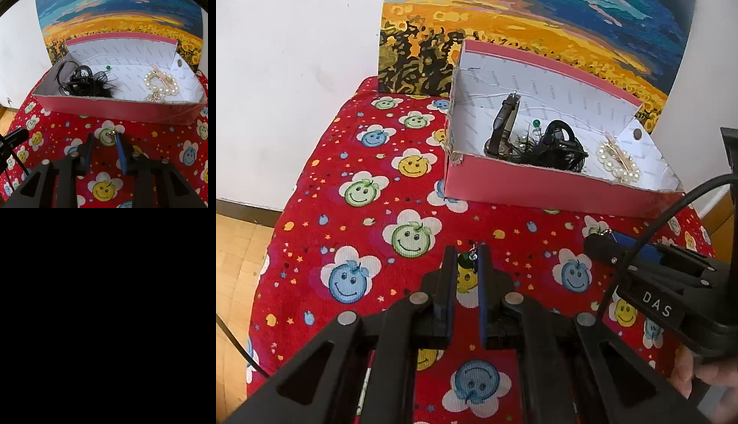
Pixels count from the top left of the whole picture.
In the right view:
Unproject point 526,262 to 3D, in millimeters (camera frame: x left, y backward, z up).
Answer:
(-36, -163, -37)

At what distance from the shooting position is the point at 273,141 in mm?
348

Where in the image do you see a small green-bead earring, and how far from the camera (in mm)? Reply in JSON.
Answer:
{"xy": [469, 256], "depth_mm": 154}

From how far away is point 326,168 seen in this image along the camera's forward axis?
170 millimetres

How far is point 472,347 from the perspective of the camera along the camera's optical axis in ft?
0.397

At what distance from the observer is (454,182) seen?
16.5 cm

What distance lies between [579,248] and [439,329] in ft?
0.483

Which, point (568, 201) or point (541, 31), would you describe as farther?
point (541, 31)

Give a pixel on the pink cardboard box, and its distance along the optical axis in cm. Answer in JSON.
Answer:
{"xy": [545, 186], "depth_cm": 16.8}

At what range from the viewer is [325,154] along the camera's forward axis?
181 mm

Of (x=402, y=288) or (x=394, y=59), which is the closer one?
(x=402, y=288)

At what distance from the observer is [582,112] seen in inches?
11.24

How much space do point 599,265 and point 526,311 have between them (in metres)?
0.133

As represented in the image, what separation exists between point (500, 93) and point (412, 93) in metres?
0.118

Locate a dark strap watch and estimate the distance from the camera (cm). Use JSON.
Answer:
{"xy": [504, 125], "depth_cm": 17.5}

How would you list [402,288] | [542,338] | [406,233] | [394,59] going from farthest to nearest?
[394,59] > [406,233] > [402,288] > [542,338]

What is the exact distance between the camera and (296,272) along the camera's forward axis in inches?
4.55

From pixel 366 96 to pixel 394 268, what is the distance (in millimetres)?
240

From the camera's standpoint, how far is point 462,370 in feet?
0.365

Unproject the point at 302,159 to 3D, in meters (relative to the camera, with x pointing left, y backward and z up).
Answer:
(0.389, -0.399, 0.111)
